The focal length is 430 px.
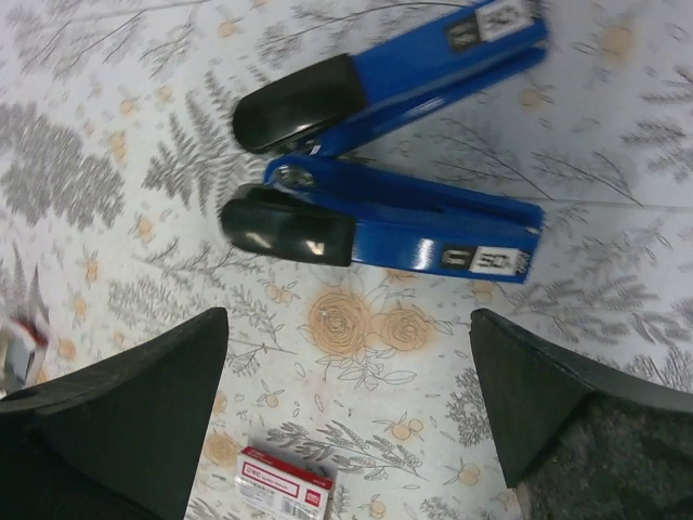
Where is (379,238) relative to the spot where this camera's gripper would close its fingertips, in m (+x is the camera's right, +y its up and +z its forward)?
(0.014, 0.030, 0.038)

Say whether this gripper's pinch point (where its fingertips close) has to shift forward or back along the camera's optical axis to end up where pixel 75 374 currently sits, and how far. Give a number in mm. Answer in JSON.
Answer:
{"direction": "back", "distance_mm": 61}

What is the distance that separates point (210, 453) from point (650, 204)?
32.1 cm

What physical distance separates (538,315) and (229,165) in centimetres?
20.2

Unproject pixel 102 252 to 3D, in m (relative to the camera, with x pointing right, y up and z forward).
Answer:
(-0.182, 0.009, 0.309)

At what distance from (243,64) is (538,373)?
0.236m

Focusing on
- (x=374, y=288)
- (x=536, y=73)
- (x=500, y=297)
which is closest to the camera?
(x=536, y=73)

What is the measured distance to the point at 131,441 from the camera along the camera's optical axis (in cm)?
8.5

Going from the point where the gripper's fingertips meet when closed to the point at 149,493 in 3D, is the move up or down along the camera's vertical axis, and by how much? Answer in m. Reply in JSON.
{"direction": "down", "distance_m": 0.032}

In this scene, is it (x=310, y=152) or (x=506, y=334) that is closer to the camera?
(x=506, y=334)

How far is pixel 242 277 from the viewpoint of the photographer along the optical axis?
0.909 feet

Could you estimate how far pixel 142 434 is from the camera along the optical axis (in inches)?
3.50

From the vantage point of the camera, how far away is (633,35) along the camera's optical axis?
0.624ft

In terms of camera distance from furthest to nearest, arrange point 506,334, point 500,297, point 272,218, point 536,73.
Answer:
1. point 500,297
2. point 536,73
3. point 272,218
4. point 506,334

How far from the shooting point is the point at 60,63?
289 millimetres

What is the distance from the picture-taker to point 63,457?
6.5 centimetres

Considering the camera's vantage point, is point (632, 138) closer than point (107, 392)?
No

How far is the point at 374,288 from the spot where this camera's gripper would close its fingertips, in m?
0.103

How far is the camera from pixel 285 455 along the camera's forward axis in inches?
11.56

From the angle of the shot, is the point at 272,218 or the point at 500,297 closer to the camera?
the point at 272,218

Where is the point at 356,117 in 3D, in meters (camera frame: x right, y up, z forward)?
(0.003, 0.069, 0.197)

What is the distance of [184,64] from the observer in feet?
0.856

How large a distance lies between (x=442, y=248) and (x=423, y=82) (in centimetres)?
7.2

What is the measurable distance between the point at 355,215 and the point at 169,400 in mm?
112

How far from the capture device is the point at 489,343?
0.418 ft

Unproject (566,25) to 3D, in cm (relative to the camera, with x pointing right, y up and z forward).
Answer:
(10.2, 11.3, 19.7)

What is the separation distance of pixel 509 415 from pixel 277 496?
22.2 centimetres
